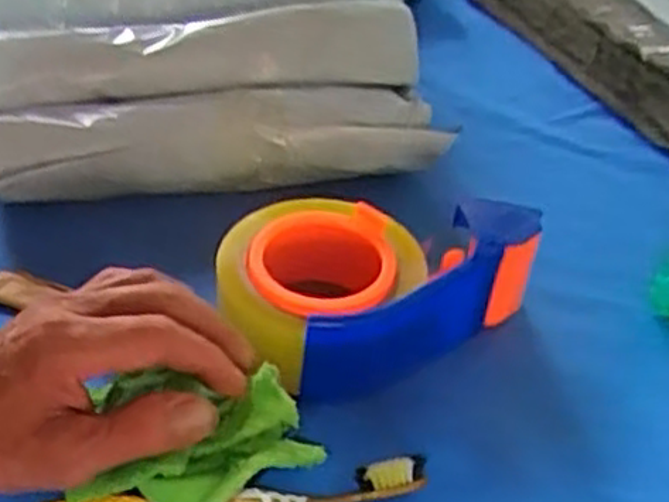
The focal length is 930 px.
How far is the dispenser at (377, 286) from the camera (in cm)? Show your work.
Endpoints: (216, 298), (523, 298)
Real size ≈ 16.1 cm
Size in the image = 523 − 216 = 307 px
Distance from the camera = focal length × real size ÷ size in the image = 930 × 16.1 ÷ 307 = 48.8 cm
